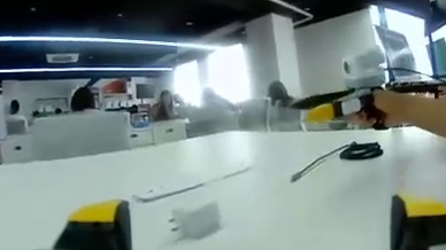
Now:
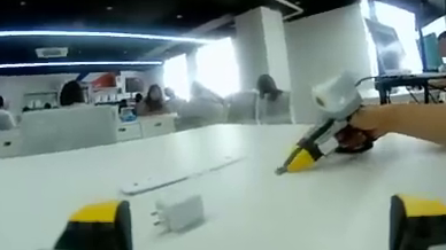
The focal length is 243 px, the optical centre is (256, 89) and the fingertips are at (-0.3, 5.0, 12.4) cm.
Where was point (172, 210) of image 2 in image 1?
[189, 217]
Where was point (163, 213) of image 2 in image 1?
[180, 220]
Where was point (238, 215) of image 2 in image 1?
[252, 221]
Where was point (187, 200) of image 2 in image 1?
[204, 207]
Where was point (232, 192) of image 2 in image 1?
[246, 198]
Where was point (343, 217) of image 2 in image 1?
[354, 223]
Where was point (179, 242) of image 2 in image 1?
[195, 248]
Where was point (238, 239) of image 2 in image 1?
[253, 244]
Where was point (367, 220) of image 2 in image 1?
[377, 226]
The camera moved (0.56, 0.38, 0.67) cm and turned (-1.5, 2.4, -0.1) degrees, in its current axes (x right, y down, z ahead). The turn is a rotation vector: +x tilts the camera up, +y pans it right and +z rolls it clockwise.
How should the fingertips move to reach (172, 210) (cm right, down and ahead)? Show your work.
Same point in image 1: (189, 217)
Lens distortion: too large to triangulate
Depth ≈ 22.9 cm
Right of the camera ≈ -9.1 cm
Down from the camera ≈ 13.2 cm
From the fingertips = (right, down, depth) - fingertips = (-9.1, 13.2, 22.9) - (-0.3, 5.0, 12.4) = (-8.8, 8.2, 10.5) cm
Between the fingers? no
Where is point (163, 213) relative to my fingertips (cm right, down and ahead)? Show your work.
Same point in image 1: (180, 220)
Lens distortion: too large to triangulate
Depth ≈ 22.5 cm
Right of the camera ≈ -10.1 cm
Down from the camera ≈ 13.6 cm
From the fingertips = (right, down, depth) - fingertips = (-10.1, 13.6, 22.5) - (-0.3, 5.0, 12.4) = (-9.8, 8.6, 10.1) cm
Between the fingers? no
